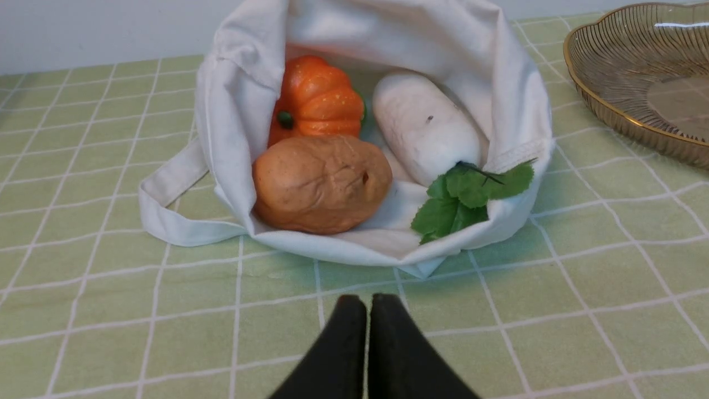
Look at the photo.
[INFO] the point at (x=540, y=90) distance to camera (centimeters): 30.8
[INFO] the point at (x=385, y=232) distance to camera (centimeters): 32.1
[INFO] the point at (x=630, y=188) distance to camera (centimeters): 34.2
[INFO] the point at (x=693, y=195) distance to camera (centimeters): 33.3
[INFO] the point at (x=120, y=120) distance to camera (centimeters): 47.8
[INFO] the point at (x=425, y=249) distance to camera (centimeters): 26.5
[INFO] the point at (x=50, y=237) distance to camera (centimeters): 36.1
